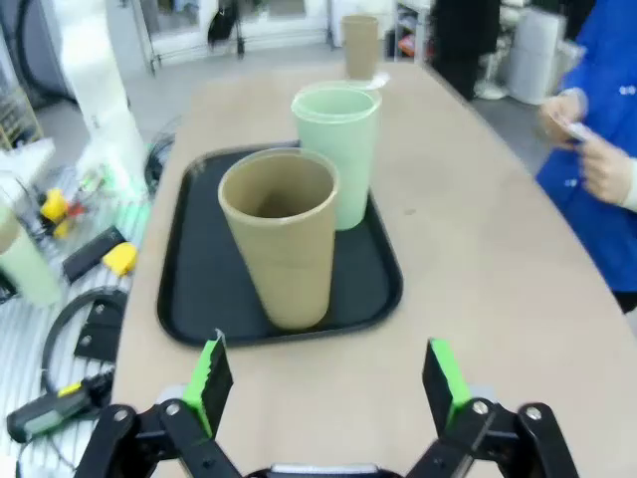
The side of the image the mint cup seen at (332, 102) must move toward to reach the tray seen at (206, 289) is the left.
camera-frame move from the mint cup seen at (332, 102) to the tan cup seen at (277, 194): 5.0 centimetres left, 11.8 centimetres down and 7.9 centimetres back
